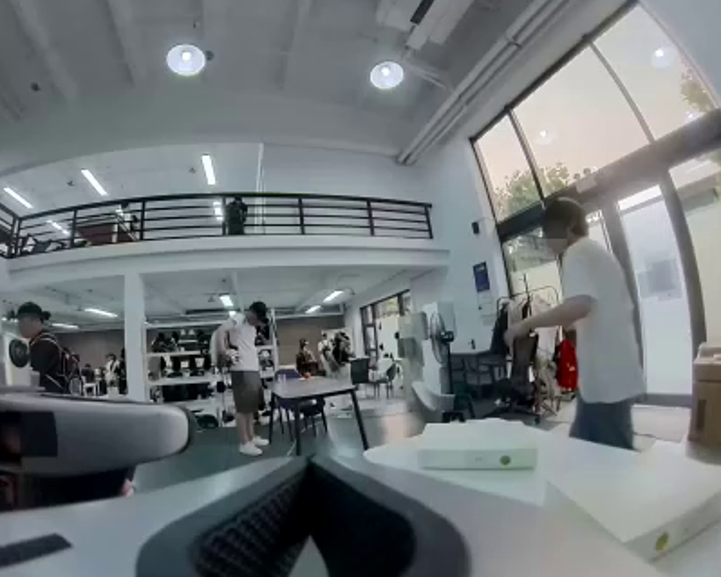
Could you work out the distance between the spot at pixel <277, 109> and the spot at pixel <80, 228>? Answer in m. 3.91
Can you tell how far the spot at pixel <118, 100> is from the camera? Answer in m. 3.06
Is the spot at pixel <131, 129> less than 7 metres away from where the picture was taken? Yes.
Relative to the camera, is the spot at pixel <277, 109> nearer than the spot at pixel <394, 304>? Yes.
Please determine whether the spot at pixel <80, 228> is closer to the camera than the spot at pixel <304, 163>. Yes.
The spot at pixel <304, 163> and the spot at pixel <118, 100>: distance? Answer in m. 3.57
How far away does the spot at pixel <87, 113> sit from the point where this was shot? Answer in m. 2.83
